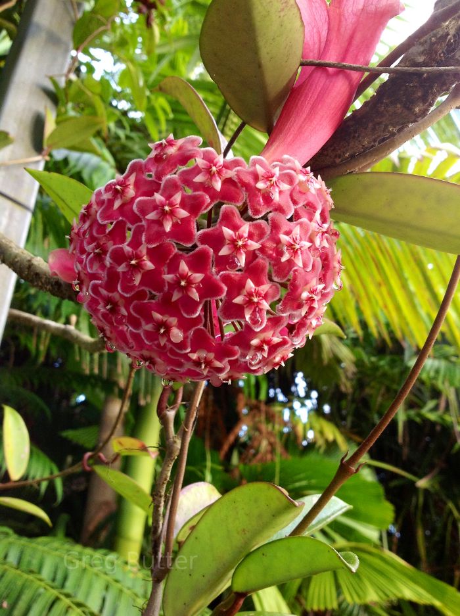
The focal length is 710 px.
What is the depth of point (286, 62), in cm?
20.7
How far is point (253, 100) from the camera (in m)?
0.22
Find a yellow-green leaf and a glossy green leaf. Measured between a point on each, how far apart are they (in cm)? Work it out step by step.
Yellow-green leaf: pixel (289, 563), depth ≈ 21.0 cm
Glossy green leaf: pixel (223, 544), depth ≈ 21.8 cm
Difference across the image ≈ 2.0 cm
Depth difference = 21.8 - 21.0 = 0.8 cm
Straight-line distance = √(difference across the image² + depth difference²) = √(2.0² + 0.8²) = 2.2 cm
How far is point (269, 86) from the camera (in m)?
0.21
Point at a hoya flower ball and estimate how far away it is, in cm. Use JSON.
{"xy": [206, 261], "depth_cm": 19.9}
